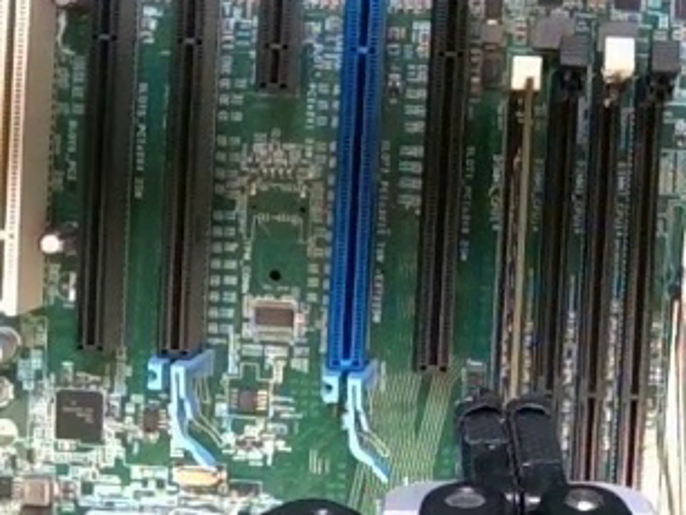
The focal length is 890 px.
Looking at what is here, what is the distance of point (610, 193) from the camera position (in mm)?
205

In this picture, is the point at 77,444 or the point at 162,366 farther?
the point at 77,444

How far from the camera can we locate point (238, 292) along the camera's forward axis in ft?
0.730

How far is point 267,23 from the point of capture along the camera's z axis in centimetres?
20.7

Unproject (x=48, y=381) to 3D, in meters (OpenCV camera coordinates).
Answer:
(-0.072, 0.030, 0.230)

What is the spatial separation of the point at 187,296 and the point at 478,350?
0.233 feet

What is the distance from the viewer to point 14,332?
9.02 inches

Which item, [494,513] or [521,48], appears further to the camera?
[521,48]

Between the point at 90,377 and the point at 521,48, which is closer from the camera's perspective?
the point at 521,48

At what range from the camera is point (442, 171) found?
8.13 inches

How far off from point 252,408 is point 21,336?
60 mm

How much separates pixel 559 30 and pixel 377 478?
0.118 meters

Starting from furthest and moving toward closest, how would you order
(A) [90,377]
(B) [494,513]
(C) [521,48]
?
(A) [90,377], (C) [521,48], (B) [494,513]

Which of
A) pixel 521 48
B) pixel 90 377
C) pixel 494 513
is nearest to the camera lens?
pixel 494 513

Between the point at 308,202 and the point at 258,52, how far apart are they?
0.038 m

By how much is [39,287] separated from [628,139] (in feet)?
0.482

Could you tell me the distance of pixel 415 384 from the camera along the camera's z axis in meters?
0.219

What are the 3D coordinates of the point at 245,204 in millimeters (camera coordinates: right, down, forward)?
(-23, -13, 220)

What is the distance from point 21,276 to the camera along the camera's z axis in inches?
8.44

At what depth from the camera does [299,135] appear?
0.711ft

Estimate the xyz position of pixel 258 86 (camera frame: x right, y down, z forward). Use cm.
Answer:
(-1.9, -4.0, 20.6)

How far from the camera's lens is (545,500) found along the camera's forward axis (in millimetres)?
118

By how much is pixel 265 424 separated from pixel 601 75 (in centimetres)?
11.8
